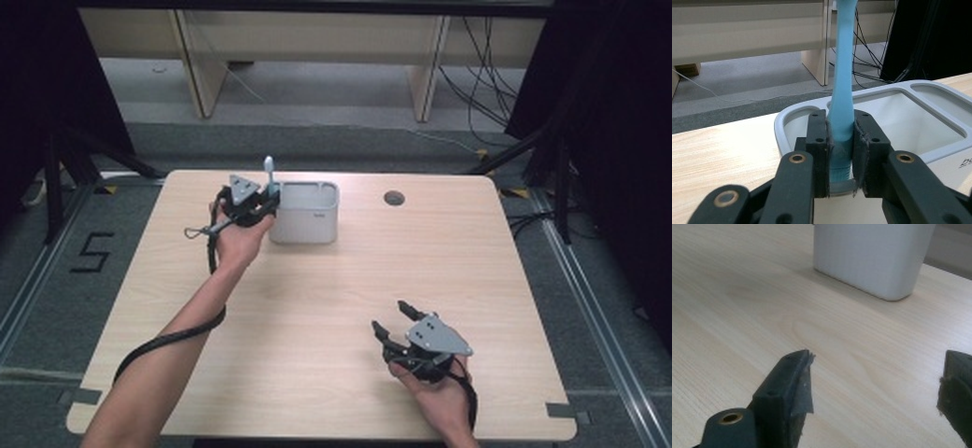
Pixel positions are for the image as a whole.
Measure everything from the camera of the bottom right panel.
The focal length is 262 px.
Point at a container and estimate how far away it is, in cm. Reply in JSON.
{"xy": [875, 248], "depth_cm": 29.6}
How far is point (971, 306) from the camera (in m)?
0.358
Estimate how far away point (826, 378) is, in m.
0.198
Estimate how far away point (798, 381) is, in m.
0.081
